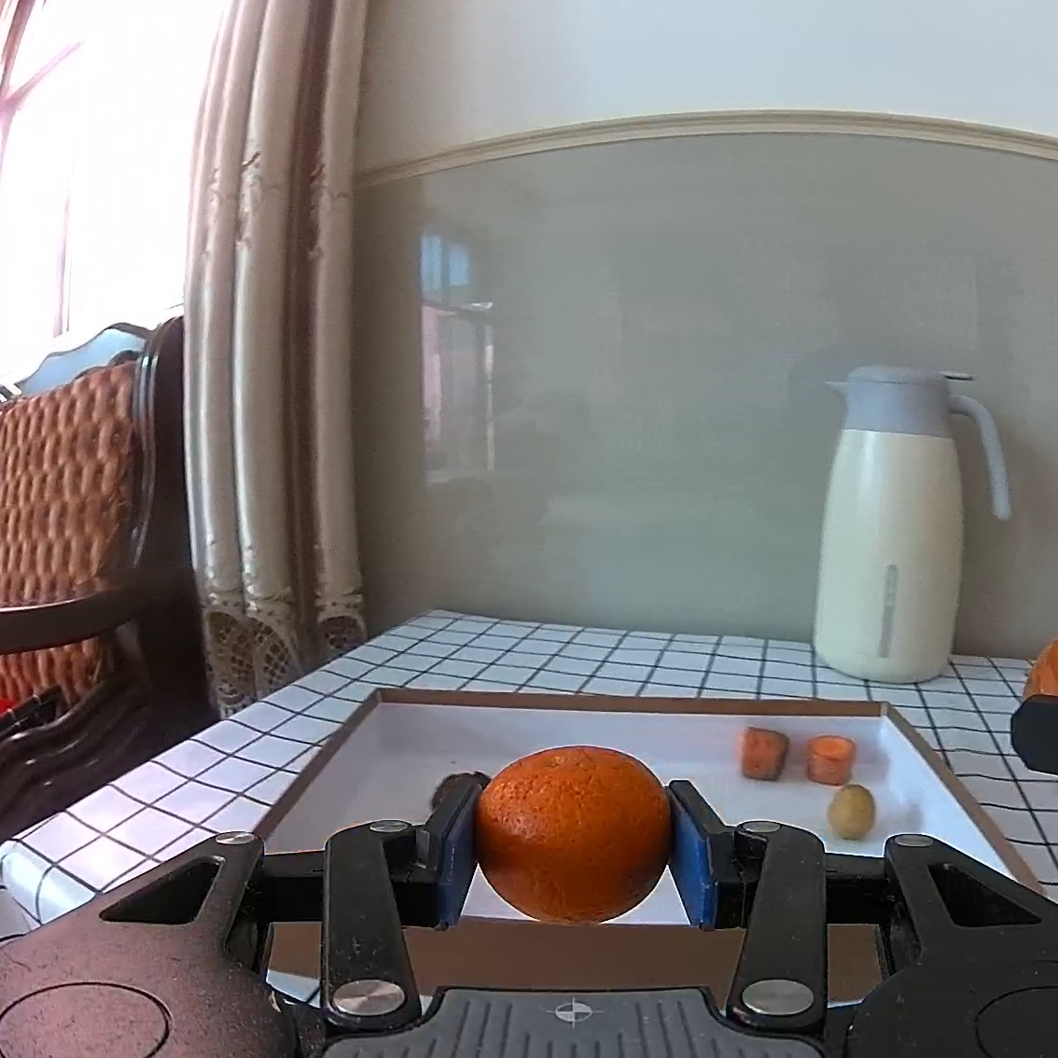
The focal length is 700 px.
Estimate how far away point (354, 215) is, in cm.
74.3
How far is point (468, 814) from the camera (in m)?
0.130
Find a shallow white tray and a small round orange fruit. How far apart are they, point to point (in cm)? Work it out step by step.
Shallow white tray: at (400, 744), depth ≈ 44.2 cm
Small round orange fruit: at (572, 824), depth ≈ 12.5 cm
Gap in the image plane ≈ 11.9 cm
Depth gap = 44.2 - 12.5 = 31.7 cm
Straight-line distance = √(gap in the image plane² + depth gap²) = √(11.9² + 31.7²) = 33.9 cm
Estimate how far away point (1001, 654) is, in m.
0.644
